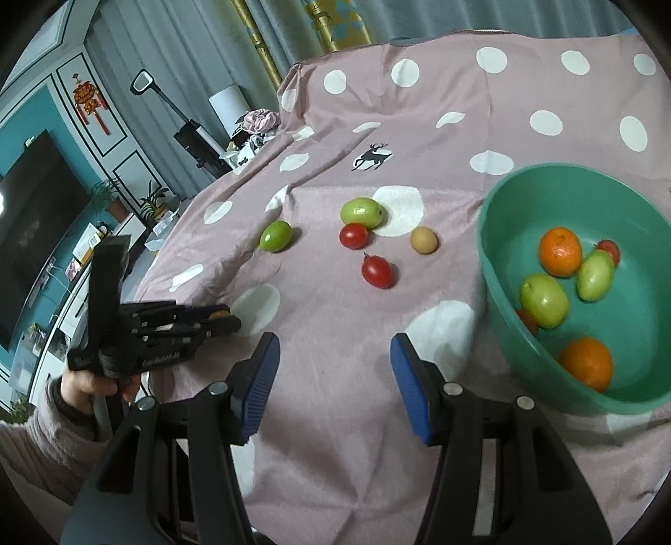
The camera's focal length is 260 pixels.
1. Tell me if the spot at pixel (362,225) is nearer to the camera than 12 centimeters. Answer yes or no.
No.
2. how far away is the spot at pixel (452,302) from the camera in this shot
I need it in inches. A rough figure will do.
Maybe 7 inches.
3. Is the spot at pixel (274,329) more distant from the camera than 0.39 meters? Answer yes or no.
No.
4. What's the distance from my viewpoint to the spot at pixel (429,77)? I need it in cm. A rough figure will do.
Estimated at 41 centimeters.
